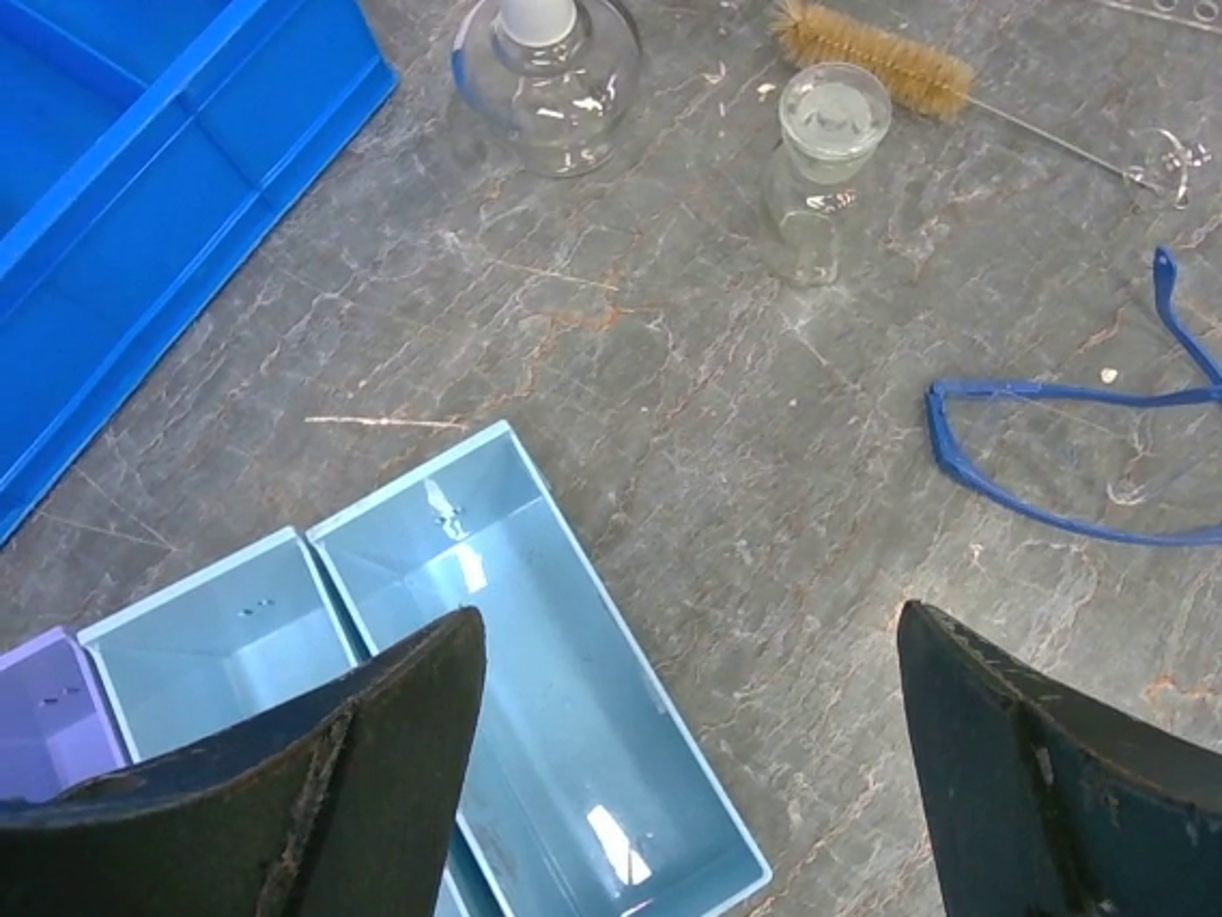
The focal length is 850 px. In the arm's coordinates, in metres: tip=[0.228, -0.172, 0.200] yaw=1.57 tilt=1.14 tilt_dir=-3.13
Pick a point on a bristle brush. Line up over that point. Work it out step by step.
Bristle brush: at (930, 80)
Going straight down, the gripper lands at: (707, 692)
Gap right in the image ≈ 0.101 m
Gap up in the image ≈ 0.264 m
Image right, in the arm's axes = (cos(yaw), sin(yaw)) = (cos(1.57), sin(1.57)) = (0.001, 1.000)
Image up, in the arm's axes = (-sin(yaw), cos(yaw)) = (-1.000, 0.001)
Move = gap right × image right + gap up × image up = 0.101 × (0.001, 1.000) + 0.264 × (-1.000, 0.001) = (-0.264, 0.101) m
Target = tip + move = (0.228, -0.172) + (-0.264, 0.101) = (-0.036, -0.071) m
Distance to move = √((-0.264)² + 0.101²) = 0.283 m
Lined up before the move (within 0.02 m)? 0.283 ≥ 0.02, so no
